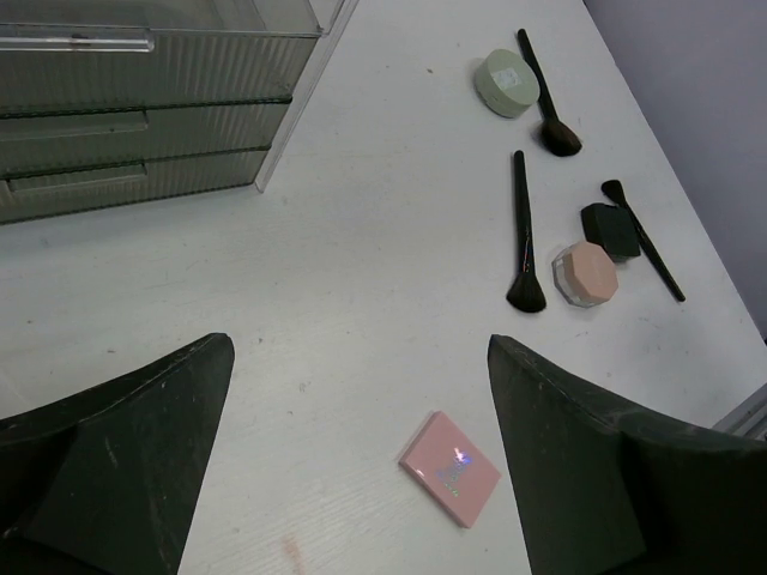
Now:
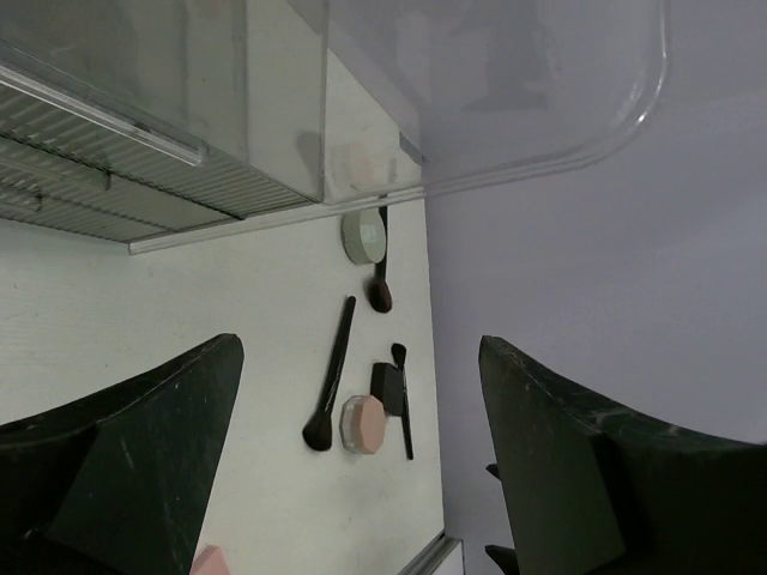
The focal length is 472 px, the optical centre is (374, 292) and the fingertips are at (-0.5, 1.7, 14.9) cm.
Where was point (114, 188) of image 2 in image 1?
[159, 123]
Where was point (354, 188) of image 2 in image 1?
out of view
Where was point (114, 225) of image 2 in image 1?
[220, 168]
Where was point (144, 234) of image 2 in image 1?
[256, 167]
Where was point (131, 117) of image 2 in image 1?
[66, 33]
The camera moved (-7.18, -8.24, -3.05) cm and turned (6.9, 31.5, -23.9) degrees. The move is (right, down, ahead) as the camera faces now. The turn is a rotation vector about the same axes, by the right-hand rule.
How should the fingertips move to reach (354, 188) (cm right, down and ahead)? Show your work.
Match in image 1: out of view, so can't triangulate
Estimated depth ≈ 25.2 cm
Right of the camera = (x − centre x) × depth / focal length = (354 − 374) × 25.2 / 472 = -1.1 cm
Down from the camera = (y − centre y) × depth / focal length = (188 − 292) × 25.2 / 472 = -5.6 cm
Offset = (right, down, depth) − fingertips = (-1.1, -5.6, 25.2) − (-0.5, 1.7, 14.9) = (-0.6, -7.3, 10.3) cm
Would the fingertips close on that exact spot? no
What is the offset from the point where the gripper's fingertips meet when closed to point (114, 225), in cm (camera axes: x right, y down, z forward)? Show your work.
Match in image 1: (220, 168)
Lens distortion: small
Without the rotation = (220, 168) rotated by (-6.9, -31.5, 23.9) degrees = (-60, 56)
Parallax in x = -60 − 114 = -174 px
Pixels from centre = -60 − 374 = -434 px
Depth = (focal length × move right − pixels from centre × move ahead) / parallax = (472 × (-7.18) − (-434) × (-3.05)) / (-174) = (-3388.96 − 1323.7) / (-174) = -4712.66 / (-174) = 27.1 cm
Right of the camera ≈ -15.1 cm
Down from the camera ≈ -3.8 cm
Offset = (right, down, depth) − fingertips = (-15.1, -3.8, 27.1) − (-0.5, 1.7, 14.9) = (-14.6, -5.5, 12.2) cm
Would the fingertips close on that exact spot? no
